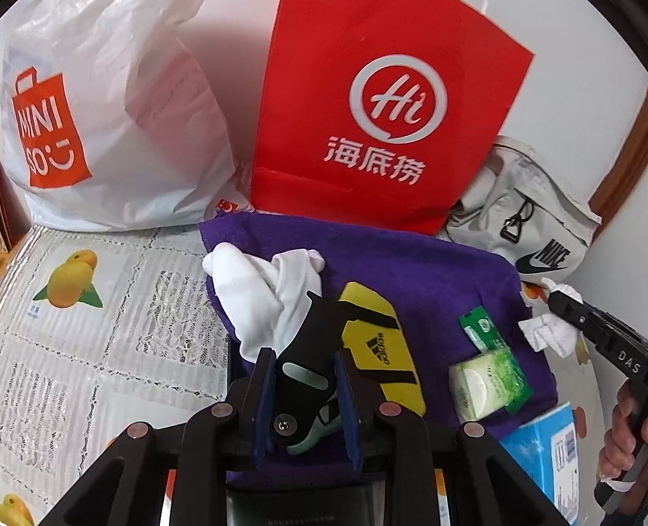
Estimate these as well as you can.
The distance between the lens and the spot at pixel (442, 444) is 0.06 metres.
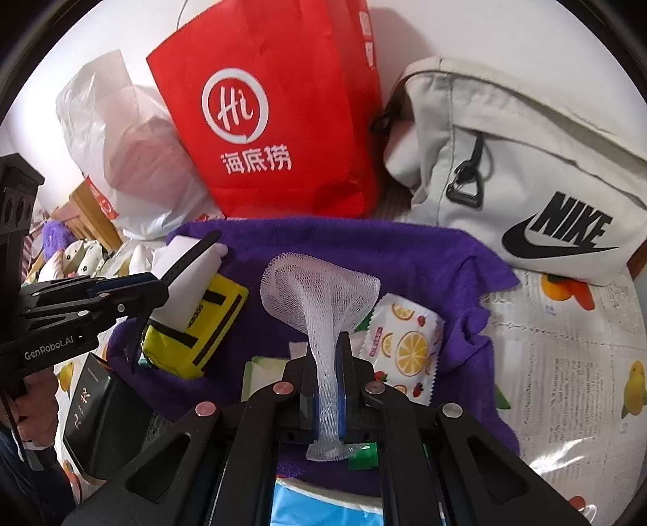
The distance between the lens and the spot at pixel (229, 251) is 0.28 metres.
